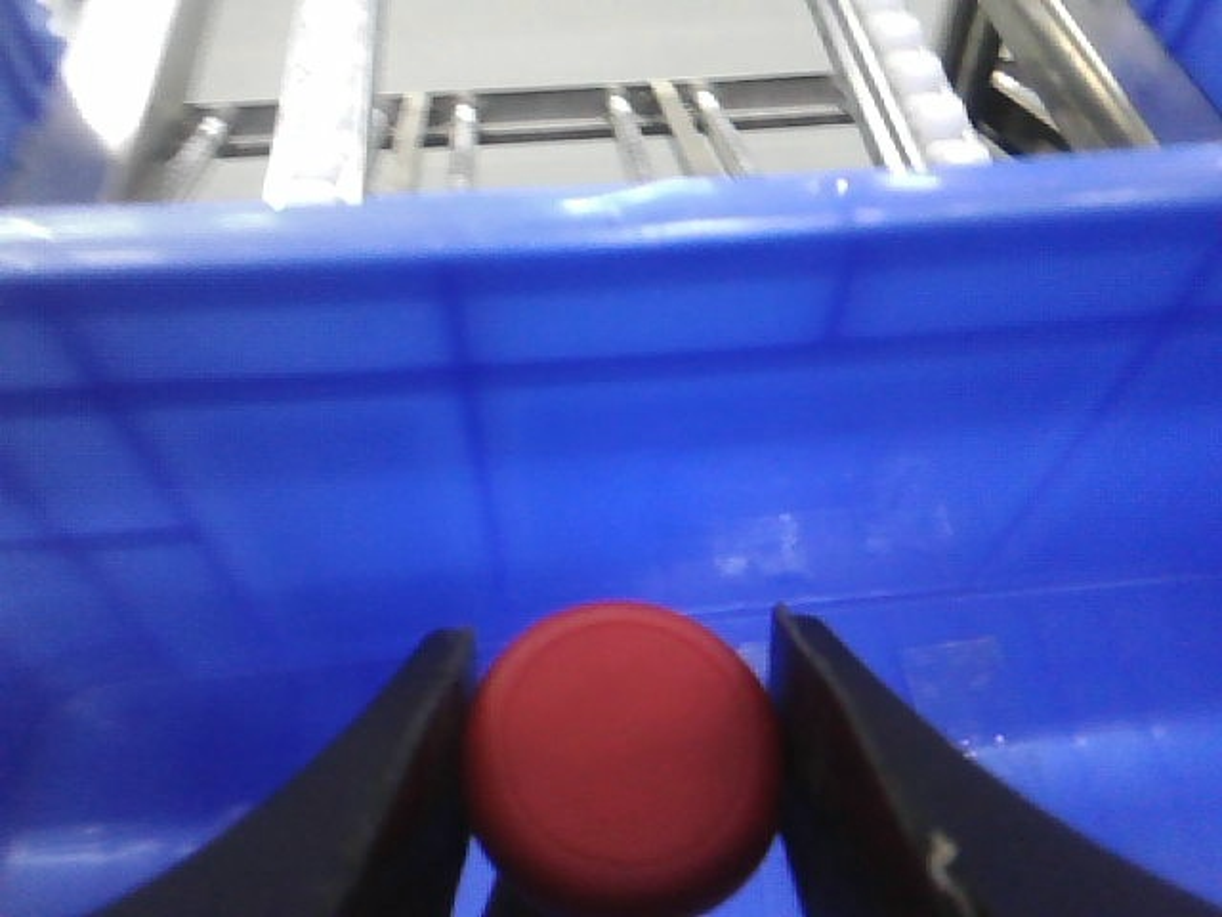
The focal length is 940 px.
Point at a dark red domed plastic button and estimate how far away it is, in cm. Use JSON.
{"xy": [625, 744], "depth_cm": 9.7}
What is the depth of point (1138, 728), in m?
0.272
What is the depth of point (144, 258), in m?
0.153
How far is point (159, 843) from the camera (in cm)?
24.7
